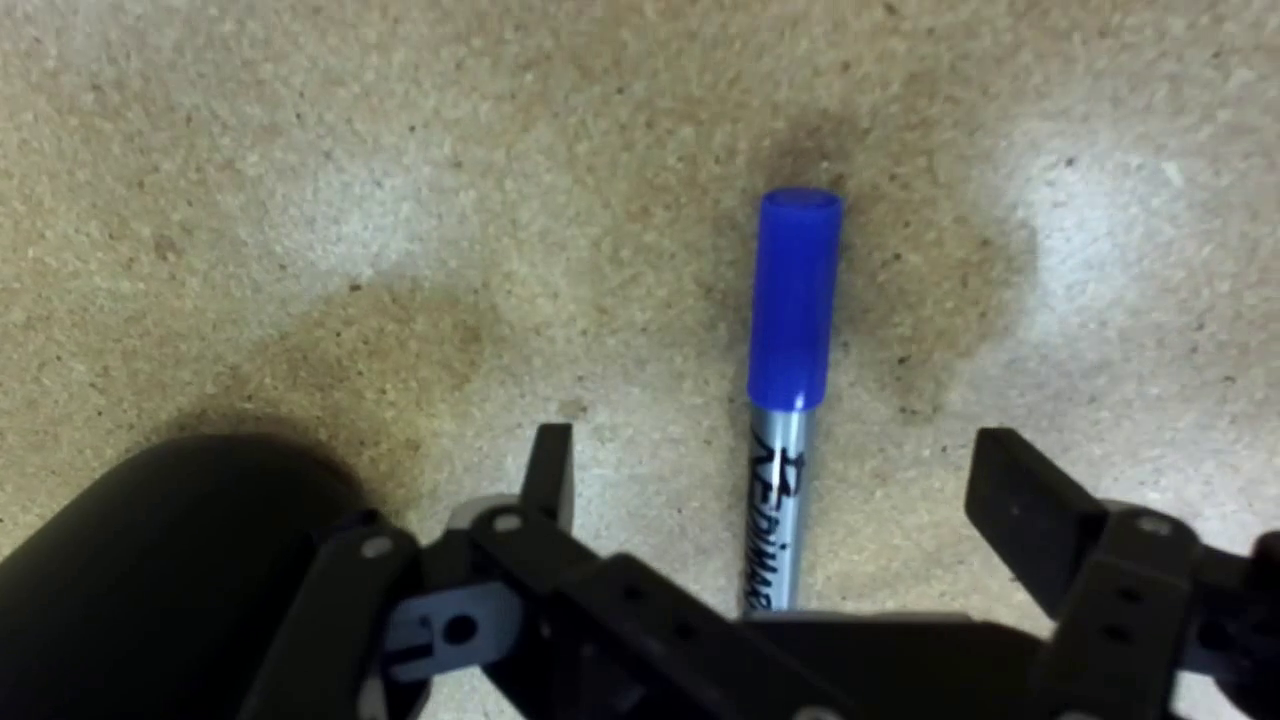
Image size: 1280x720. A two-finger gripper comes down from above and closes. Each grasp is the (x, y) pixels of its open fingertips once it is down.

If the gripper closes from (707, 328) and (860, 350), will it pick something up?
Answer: Yes

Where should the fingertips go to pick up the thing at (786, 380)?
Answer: [[699, 412], [857, 416]]

